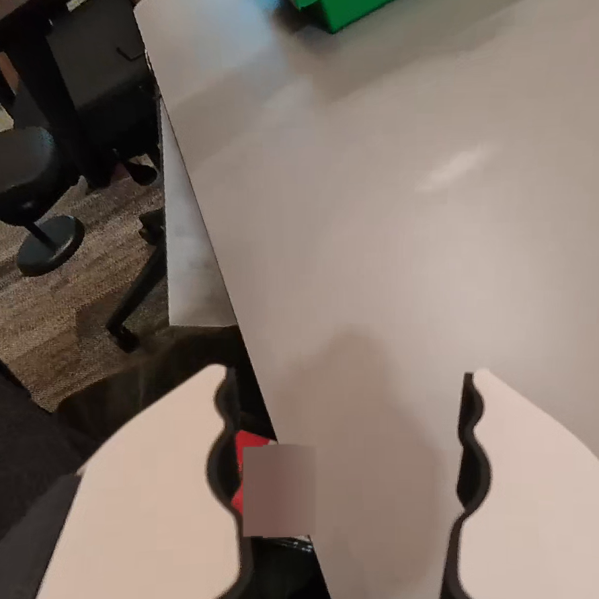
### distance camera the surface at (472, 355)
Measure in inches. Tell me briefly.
The surface at (472, 355) lies at roughly 8.4 inches from the camera.

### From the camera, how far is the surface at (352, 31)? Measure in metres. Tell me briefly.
The surface at (352, 31) has a depth from the camera of 0.434 metres.

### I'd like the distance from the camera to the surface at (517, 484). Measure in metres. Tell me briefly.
The depth of the surface at (517, 484) is 0.084 metres.

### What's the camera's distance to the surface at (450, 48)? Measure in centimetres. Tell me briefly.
The z-distance from the camera to the surface at (450, 48) is 37.0 centimetres.

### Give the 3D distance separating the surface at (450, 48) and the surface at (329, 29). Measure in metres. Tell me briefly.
Straight-line distance, the surface at (450, 48) to the surface at (329, 29): 0.108 metres.

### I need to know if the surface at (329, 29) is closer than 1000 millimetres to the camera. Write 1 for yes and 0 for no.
1

